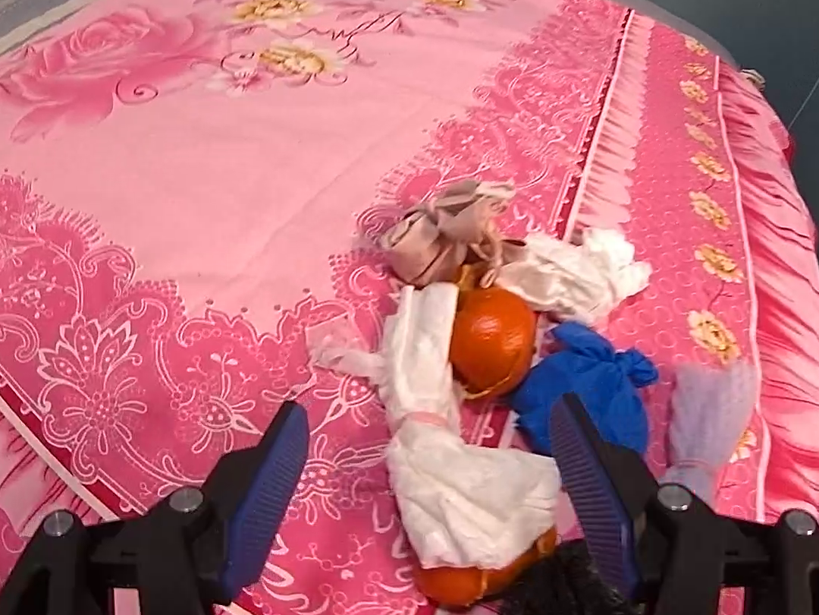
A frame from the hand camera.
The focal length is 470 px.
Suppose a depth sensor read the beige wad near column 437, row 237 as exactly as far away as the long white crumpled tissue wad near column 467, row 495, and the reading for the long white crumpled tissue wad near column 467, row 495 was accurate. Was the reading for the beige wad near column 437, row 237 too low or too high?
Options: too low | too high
too low
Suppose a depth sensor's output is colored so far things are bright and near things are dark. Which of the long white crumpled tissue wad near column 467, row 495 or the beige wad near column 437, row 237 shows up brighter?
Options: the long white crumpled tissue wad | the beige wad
the beige wad
